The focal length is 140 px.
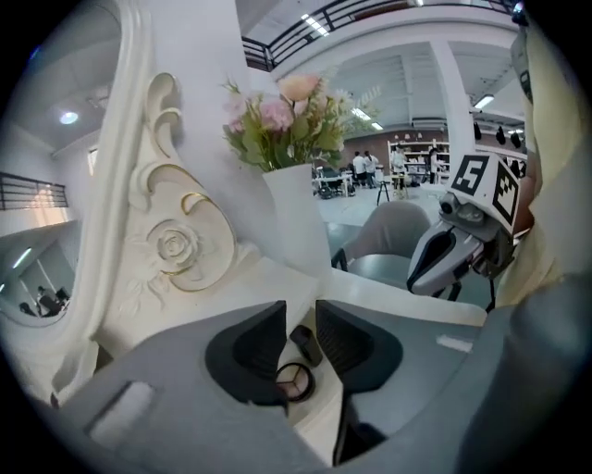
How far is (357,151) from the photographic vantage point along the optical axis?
4480 mm

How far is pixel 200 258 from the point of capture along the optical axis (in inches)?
6.90

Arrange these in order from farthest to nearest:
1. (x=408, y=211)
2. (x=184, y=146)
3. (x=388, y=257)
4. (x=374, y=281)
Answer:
(x=388, y=257) → (x=408, y=211) → (x=374, y=281) → (x=184, y=146)

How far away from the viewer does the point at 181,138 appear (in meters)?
0.149

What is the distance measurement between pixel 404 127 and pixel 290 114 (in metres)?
5.885

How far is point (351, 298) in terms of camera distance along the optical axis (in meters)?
0.245

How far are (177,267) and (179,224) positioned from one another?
0.175 feet

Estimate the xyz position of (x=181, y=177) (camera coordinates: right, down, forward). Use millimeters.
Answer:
(-149, -71, 140)

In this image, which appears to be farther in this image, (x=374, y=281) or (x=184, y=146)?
(x=374, y=281)

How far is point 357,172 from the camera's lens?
4.593 metres

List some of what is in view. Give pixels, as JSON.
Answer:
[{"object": "round compact", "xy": [294, 380]}, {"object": "small dark case", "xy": [304, 344]}]

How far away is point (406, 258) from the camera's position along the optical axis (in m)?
0.603

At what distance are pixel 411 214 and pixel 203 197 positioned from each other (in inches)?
29.72

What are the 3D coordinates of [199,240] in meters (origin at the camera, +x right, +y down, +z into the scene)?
(-0.139, 0.010, 0.172)

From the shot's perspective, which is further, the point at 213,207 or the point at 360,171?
the point at 360,171

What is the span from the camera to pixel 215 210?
180 millimetres

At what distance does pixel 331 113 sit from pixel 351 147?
5.653 metres

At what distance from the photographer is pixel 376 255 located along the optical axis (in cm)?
69.4
